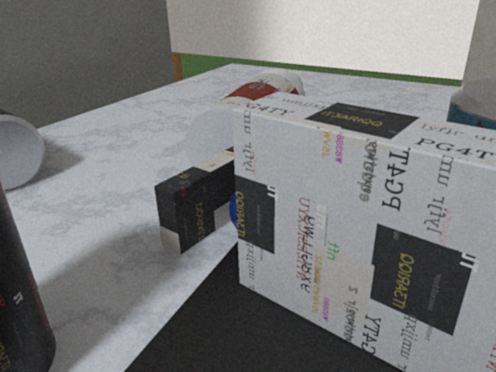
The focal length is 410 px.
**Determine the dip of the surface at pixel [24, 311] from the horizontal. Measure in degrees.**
90

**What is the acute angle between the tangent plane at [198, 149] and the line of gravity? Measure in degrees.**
0

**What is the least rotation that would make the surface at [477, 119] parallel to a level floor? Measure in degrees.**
88

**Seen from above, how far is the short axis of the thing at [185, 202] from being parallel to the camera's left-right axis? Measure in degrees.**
38

